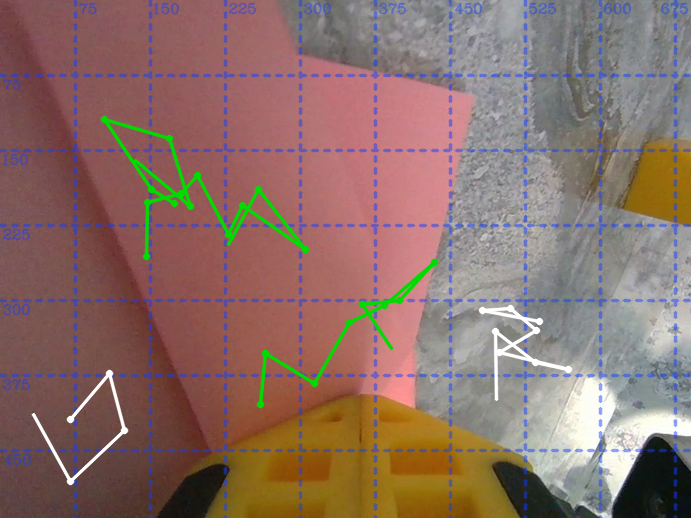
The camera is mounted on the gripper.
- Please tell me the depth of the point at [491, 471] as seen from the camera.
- 6.1 centimetres or so.
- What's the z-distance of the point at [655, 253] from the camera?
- Roughly 31.0 centimetres.
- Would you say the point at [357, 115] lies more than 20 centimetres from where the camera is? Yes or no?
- No
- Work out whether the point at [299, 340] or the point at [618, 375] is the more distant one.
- the point at [618, 375]
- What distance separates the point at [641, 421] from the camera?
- Its depth is about 58.0 centimetres.
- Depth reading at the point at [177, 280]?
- Estimated at 5.4 centimetres.
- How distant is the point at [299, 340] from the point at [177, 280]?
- Approximately 2.5 centimetres.
